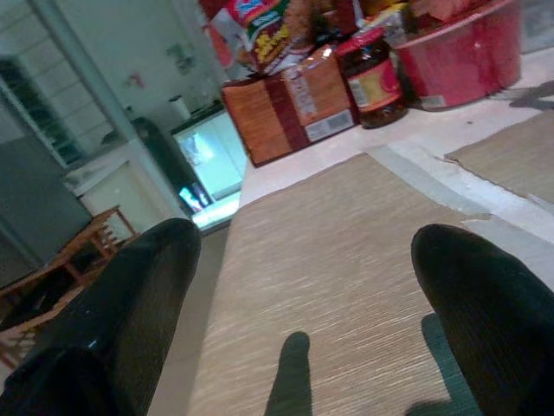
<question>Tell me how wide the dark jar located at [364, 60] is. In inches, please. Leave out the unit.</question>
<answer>2.1</answer>
